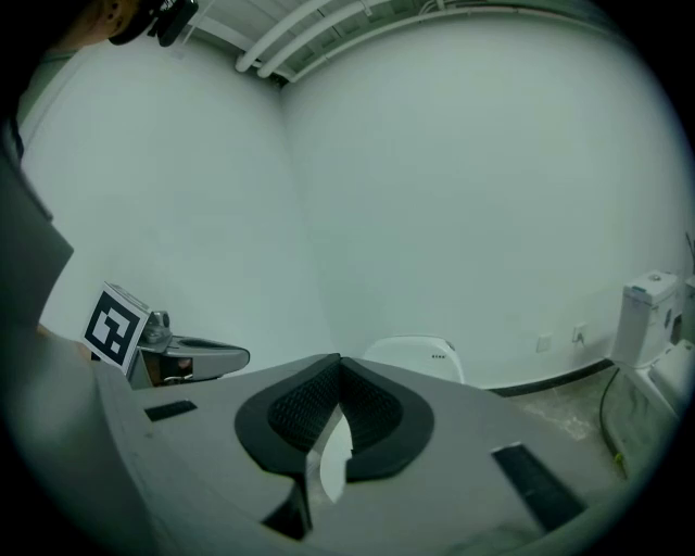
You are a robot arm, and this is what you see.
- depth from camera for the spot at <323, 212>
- 95.8cm.
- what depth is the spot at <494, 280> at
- 57.2cm.
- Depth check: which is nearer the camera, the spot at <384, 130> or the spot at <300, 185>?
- The spot at <384, 130>.
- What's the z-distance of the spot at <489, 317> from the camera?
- 59.9cm.
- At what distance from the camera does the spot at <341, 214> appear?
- 89.9cm.
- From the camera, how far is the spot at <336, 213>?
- 91.5cm.
